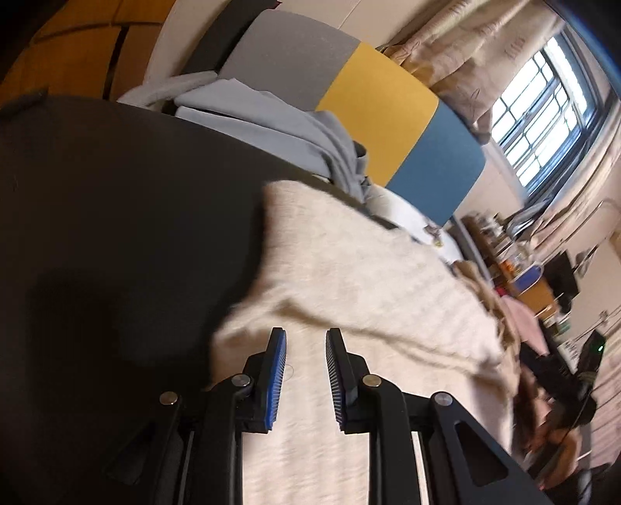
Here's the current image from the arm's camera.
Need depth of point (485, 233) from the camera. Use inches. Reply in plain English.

Point (485, 233) appears at a camera distance of 44.6in.

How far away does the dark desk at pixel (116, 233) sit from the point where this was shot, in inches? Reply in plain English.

The dark desk at pixel (116, 233) has a depth from the camera of 5.6in.

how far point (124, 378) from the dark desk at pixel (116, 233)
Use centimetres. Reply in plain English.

The vector from point (124, 378) to the dark desk at pixel (116, 233) has a length of 11.1cm.

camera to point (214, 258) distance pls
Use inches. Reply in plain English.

Along the camera's viewing axis, point (214, 258) is 7.1in out.

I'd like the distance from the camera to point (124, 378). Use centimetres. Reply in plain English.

The z-distance from the camera to point (124, 378) is 9.6cm.

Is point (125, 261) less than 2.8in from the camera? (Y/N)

N

